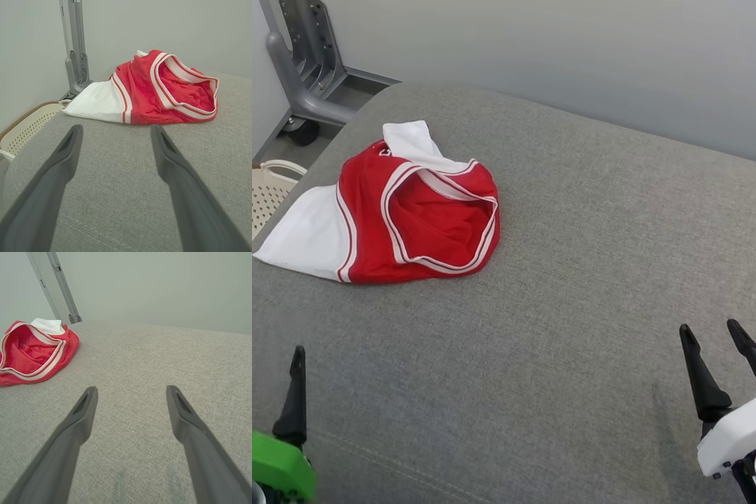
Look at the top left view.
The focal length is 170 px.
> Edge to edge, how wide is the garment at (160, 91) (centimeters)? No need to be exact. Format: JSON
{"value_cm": 26}
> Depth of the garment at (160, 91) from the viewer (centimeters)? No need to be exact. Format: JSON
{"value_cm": 28}
